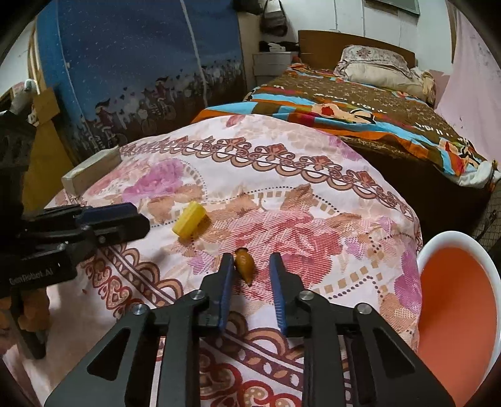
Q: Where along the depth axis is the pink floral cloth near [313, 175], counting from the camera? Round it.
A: 7in
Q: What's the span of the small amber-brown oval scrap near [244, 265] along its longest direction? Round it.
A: 1in
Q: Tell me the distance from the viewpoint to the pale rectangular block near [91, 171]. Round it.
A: 10in
